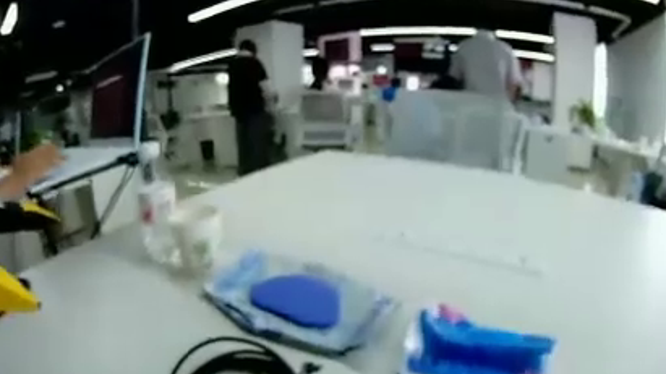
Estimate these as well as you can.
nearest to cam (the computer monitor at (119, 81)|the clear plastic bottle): clear plastic bottle
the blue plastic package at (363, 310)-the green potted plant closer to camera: blue plastic package
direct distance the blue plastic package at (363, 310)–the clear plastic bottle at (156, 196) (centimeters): 31.9
